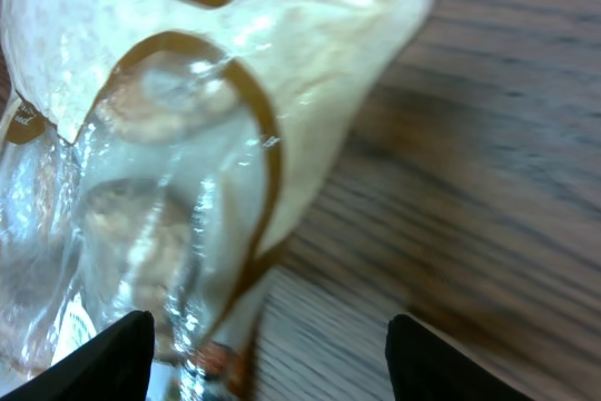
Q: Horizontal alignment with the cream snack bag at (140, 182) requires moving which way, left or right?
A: left
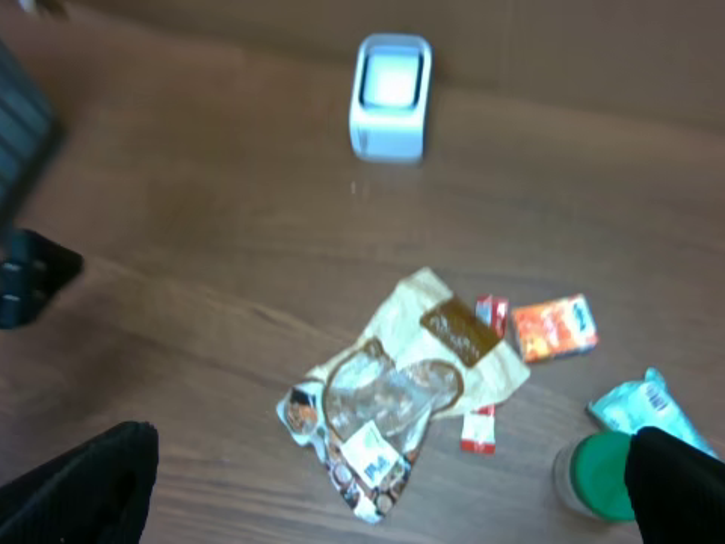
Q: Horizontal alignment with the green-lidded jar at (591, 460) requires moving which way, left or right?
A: right
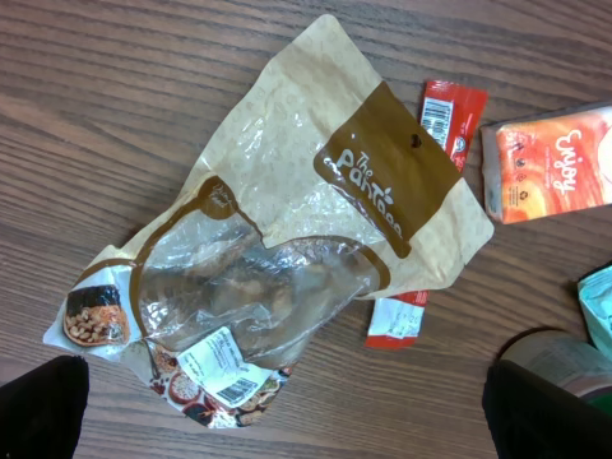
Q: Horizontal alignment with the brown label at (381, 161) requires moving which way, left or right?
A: right
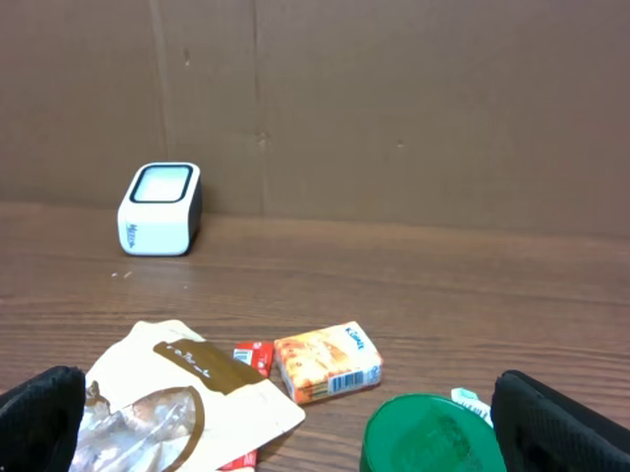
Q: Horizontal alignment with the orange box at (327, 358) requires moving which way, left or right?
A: right
